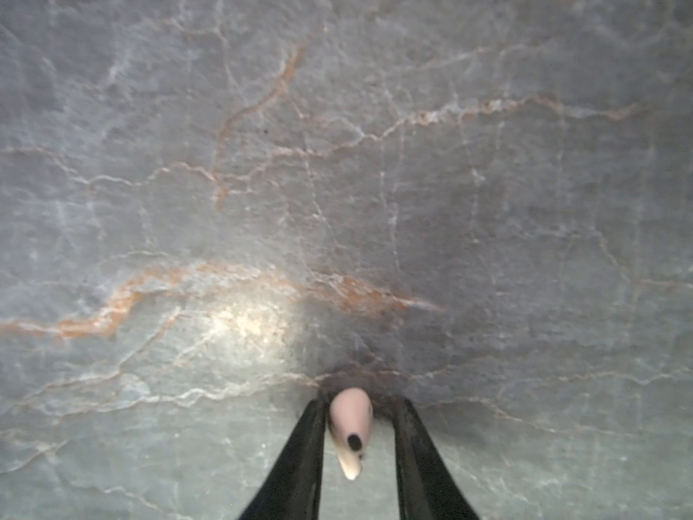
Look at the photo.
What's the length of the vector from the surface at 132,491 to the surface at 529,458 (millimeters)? approx. 144 millimeters
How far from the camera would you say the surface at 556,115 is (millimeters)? approx. 71 millimeters
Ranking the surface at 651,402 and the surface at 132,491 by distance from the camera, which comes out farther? the surface at 132,491
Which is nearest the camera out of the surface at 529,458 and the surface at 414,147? the surface at 414,147
